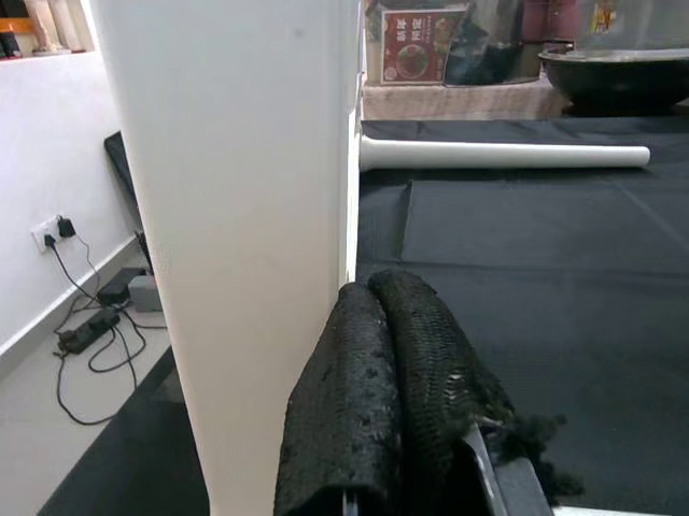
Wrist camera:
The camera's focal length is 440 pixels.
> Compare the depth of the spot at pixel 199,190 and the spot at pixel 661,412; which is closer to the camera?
Pretty sure it's the spot at pixel 199,190.
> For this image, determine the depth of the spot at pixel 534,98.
113.4 centimeters from the camera.
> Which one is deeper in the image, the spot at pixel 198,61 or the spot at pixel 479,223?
The spot at pixel 479,223 is the more distant one.
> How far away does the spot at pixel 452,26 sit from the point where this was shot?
Roughly 110.8 centimeters.
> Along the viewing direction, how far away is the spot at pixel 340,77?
About 8.6 centimeters.
